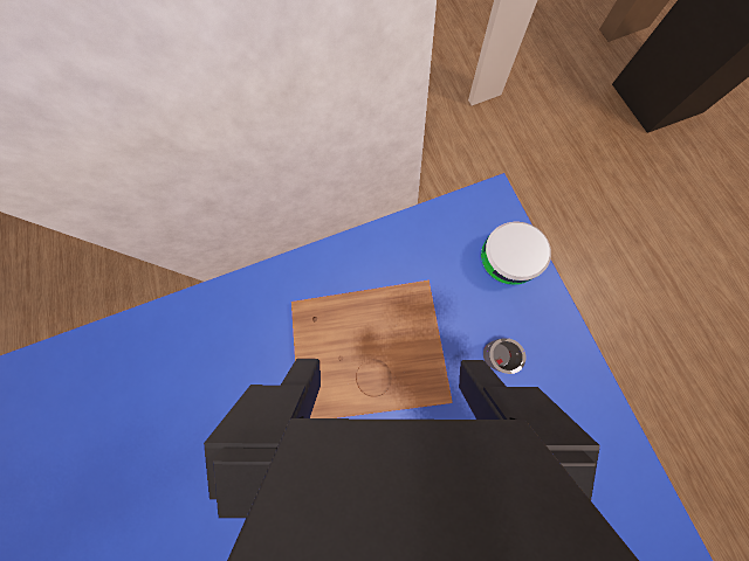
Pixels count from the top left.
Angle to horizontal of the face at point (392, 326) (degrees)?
0°
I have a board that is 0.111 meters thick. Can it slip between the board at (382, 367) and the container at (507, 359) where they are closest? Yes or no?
no
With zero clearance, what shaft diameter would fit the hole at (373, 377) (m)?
0.049 meters
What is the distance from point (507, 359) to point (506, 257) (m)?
0.137 meters
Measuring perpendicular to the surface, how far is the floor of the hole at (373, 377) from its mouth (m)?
0.005 meters
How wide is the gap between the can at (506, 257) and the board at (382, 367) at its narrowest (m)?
0.082 meters
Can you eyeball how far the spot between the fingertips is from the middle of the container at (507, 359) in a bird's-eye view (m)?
0.135 meters
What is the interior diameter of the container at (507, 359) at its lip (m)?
0.035 meters
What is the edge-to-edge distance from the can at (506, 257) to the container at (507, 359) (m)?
0.079 meters
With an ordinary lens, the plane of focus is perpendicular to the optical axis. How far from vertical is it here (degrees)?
75°
